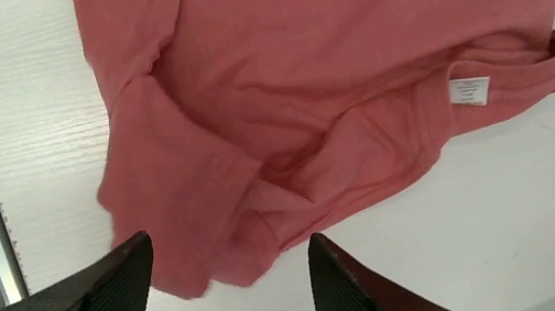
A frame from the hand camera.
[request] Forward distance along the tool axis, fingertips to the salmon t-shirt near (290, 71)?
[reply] about 18.1 cm
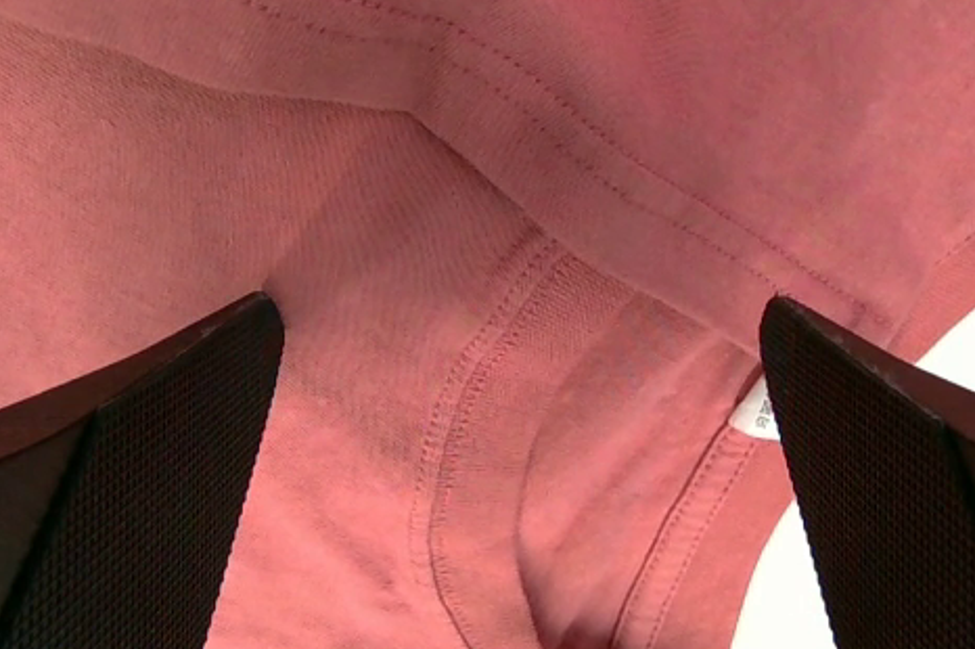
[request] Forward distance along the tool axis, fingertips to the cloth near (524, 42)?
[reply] about 2.5 cm
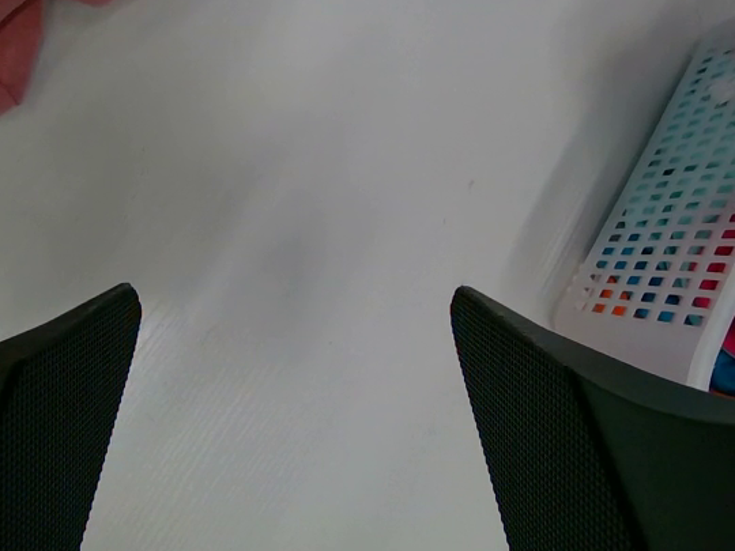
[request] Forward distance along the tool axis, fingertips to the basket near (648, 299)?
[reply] about 7.8 cm
